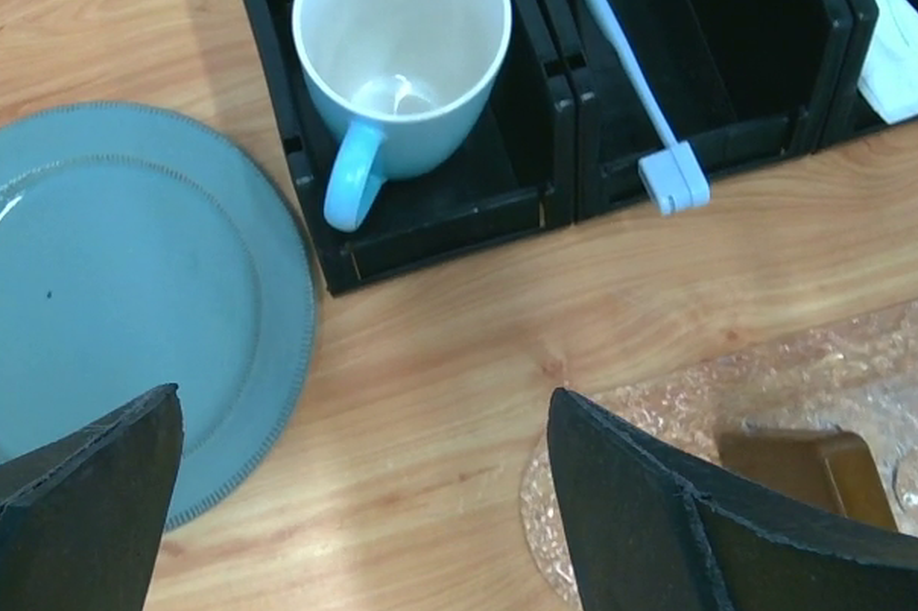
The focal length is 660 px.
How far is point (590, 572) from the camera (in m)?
0.121
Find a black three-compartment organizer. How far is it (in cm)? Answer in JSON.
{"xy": [748, 29], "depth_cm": 31.7}
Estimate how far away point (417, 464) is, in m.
0.328
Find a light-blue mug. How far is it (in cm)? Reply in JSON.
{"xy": [403, 15], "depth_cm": 29.3}
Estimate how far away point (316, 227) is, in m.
0.282
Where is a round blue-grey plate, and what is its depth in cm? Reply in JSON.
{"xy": [94, 274], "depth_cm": 33.6}
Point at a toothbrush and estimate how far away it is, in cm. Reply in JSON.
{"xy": [672, 175], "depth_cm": 28.5}
